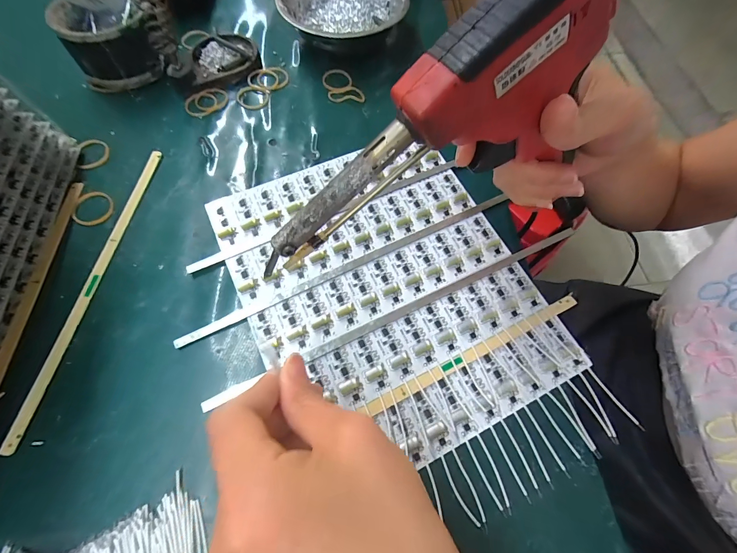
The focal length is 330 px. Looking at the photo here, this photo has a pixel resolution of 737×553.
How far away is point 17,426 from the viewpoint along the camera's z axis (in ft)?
0.642

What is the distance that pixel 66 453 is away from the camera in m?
0.193

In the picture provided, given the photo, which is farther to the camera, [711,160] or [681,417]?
[711,160]

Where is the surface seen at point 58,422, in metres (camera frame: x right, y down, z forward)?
(-0.188, 0.089, 0.199)

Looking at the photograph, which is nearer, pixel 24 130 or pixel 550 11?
pixel 550 11

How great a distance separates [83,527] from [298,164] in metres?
0.275

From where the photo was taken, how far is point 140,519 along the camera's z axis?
0.179 meters

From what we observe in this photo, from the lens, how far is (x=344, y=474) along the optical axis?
0.353 feet

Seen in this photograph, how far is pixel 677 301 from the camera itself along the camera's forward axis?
238 millimetres

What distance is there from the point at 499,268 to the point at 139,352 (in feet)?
0.854

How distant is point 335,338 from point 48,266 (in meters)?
0.217

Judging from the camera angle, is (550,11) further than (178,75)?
No

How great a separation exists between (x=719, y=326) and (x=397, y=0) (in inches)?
15.09

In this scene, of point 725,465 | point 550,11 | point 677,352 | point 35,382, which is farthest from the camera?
point 677,352

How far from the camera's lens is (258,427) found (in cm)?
12.0

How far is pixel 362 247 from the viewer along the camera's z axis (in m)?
0.250

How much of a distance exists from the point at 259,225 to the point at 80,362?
14.5 centimetres

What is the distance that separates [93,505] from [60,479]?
1.03 inches

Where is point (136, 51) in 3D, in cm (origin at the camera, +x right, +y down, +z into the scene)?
(-20.6, -20.0, 29.1)

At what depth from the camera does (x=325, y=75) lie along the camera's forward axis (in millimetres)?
324

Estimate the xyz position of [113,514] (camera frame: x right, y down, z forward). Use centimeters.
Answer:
(-14.2, 13.2, 18.2)

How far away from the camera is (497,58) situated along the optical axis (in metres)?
0.124

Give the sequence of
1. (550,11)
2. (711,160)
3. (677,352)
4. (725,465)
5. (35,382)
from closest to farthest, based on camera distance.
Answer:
(550,11) → (725,465) → (35,382) → (677,352) → (711,160)
